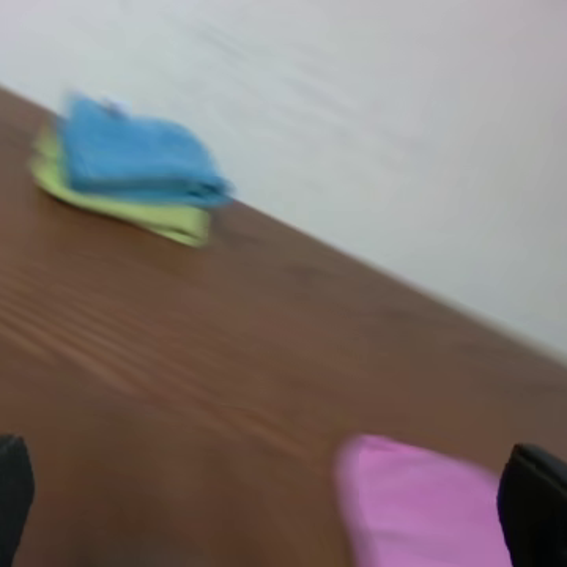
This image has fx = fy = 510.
For the cloth at <137, 158>, what's the left/right correction for the gripper (cm)?

11.4 cm left

What's the approach-axis offset to the cloth at <137, 158> from the fingertips (cm)?

39.3 cm

